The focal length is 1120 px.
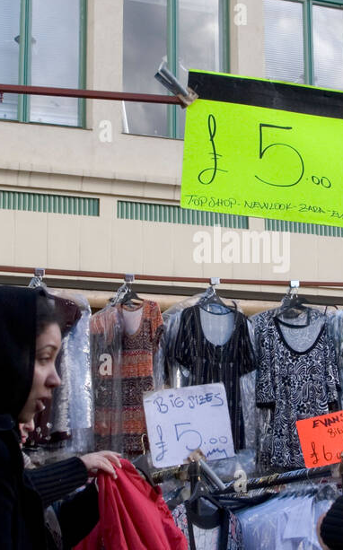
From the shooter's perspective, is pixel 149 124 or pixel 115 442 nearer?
pixel 115 442

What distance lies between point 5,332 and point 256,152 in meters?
3.50

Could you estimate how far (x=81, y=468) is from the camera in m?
3.71

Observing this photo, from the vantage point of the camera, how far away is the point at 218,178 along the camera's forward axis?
19.5 feet

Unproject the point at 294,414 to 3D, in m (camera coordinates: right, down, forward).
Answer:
(0.88, 0.99, 7.91)

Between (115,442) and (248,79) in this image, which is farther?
(115,442)

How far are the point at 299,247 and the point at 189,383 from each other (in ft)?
11.7

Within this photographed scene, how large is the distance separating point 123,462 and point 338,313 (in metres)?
4.18

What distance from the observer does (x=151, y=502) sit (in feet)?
15.1

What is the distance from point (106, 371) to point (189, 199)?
2.40m

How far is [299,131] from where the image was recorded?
6.13 meters

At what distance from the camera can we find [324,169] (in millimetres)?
6093

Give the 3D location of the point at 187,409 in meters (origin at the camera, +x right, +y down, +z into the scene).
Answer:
(0.09, 0.74, 6.12)

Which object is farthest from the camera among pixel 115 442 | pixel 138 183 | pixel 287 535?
pixel 138 183

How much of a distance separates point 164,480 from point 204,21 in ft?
23.5

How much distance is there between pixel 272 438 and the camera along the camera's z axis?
26.0 feet

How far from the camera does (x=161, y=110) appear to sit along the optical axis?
37.8 feet

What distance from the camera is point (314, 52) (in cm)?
1214

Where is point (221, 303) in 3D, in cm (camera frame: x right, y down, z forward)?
(37, 21, 822)

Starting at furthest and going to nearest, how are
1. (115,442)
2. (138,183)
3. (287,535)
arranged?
(138,183) > (115,442) > (287,535)

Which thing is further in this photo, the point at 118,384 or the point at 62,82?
the point at 62,82

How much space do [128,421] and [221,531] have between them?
7.58ft

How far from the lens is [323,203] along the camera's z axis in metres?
6.05
